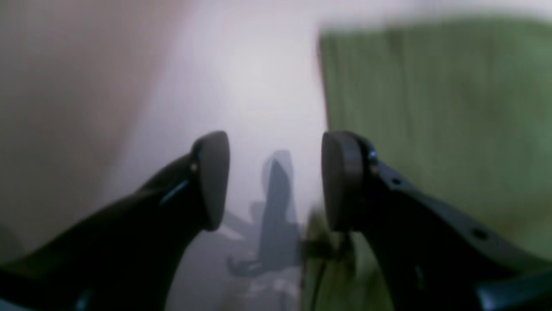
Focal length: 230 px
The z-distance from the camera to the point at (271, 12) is 175 millimeters.
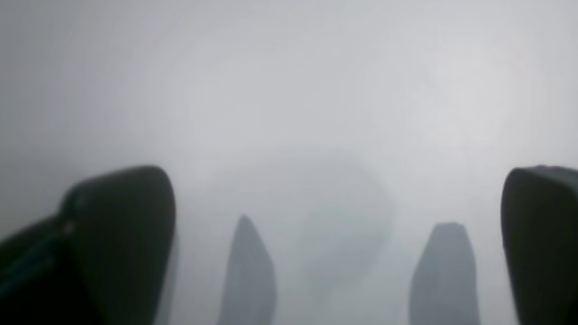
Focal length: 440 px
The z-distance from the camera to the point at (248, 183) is 154 millimeters.
